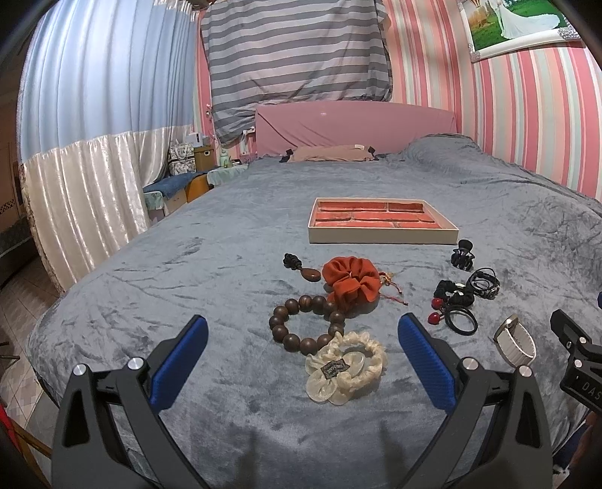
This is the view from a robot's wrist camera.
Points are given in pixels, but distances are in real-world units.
Report the point-to-point distance between the point at (411,263) and the point at (248,63). A rough figure will do. around 2.30m
Where in the image do you see a pink headboard, and how far from the camera (in metres)? (353,123), 1.87m
Find a cream scrunchie. Give the pixel, then the depth in metres. (344,366), 0.20m
